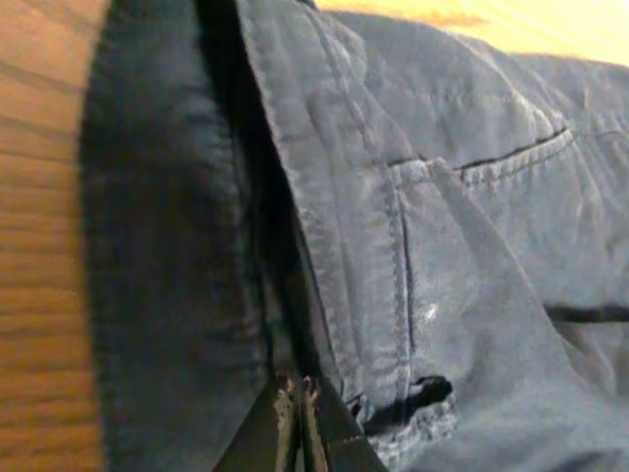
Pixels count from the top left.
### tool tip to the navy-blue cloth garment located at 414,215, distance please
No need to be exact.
5 cm

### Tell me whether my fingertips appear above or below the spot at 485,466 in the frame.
above

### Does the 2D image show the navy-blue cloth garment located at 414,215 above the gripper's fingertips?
yes

